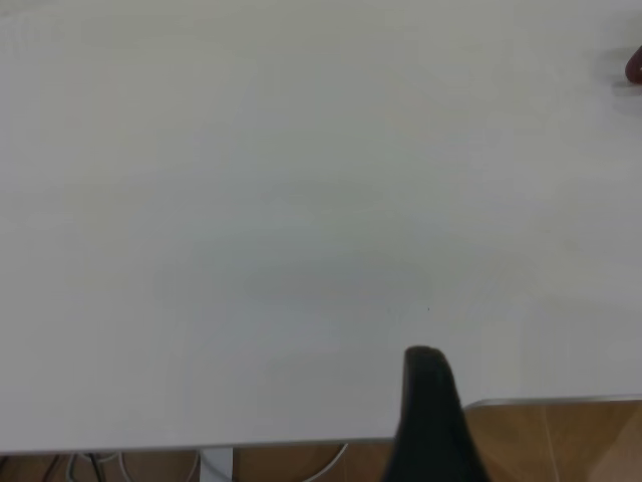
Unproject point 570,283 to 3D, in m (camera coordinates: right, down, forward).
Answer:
(0.196, 0.029, 0.500)

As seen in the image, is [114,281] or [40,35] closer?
[114,281]

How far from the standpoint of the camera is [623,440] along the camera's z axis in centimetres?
123.0

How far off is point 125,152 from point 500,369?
371 millimetres

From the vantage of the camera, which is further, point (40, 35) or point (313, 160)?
point (40, 35)

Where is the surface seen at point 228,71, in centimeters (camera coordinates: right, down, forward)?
(-9.7, -17.1, 59.8)

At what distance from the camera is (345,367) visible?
47.1 cm

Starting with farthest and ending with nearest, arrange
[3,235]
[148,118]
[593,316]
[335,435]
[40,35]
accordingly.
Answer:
[40,35] > [148,118] > [3,235] > [593,316] > [335,435]

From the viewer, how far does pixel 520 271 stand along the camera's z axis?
504 millimetres

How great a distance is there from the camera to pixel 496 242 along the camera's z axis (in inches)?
20.34

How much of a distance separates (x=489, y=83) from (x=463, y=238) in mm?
170

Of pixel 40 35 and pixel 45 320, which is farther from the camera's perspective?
pixel 40 35

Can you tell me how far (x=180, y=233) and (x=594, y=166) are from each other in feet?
1.20

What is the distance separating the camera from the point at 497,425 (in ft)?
4.06

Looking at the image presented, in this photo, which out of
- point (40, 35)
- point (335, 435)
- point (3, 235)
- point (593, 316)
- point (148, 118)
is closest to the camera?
point (335, 435)

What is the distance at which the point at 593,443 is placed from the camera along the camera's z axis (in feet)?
4.05

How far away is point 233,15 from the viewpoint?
63.0cm

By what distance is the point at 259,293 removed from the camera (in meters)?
0.50

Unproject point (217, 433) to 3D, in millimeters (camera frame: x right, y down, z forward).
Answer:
(-81, 135, 450)

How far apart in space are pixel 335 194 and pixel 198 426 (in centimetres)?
22.2

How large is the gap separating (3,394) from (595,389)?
44.1cm

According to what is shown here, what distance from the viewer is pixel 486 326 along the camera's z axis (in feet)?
1.59

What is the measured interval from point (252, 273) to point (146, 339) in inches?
3.80
